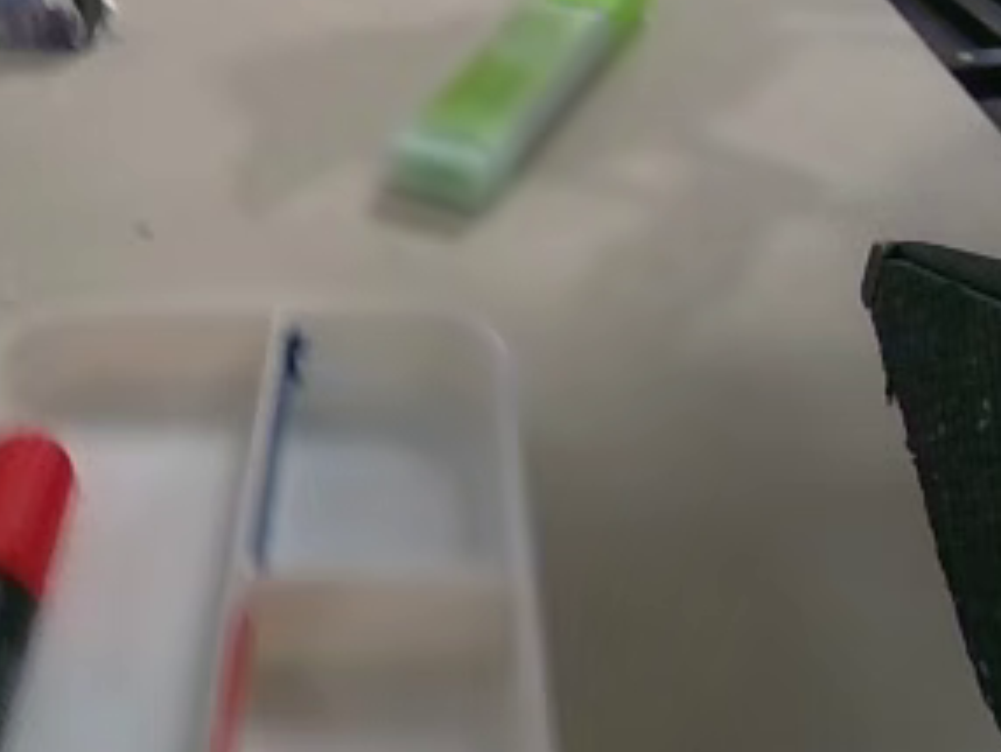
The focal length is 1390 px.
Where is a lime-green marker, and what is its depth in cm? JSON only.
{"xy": [467, 145], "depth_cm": 29.2}
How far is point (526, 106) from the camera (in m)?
0.31
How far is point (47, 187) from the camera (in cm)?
30.1
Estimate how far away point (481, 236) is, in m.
0.28
